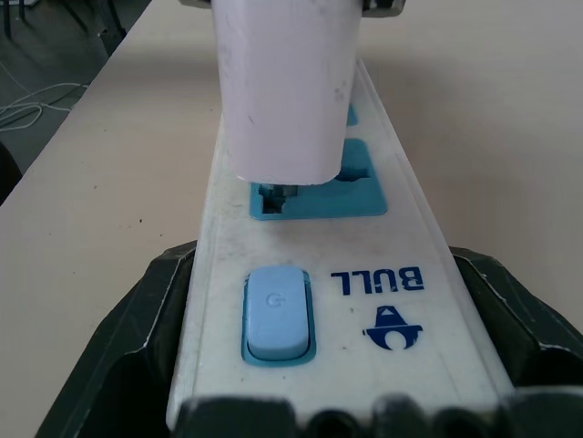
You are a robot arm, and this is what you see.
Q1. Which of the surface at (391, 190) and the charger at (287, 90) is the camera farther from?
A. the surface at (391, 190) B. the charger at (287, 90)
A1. A.

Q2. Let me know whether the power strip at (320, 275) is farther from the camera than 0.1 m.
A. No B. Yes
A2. A.

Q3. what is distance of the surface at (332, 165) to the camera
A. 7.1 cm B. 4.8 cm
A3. A.

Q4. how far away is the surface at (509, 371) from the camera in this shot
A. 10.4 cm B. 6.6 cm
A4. B.

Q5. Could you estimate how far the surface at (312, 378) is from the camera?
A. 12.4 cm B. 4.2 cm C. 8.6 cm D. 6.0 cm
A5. D.

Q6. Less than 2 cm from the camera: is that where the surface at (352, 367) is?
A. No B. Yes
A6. A.

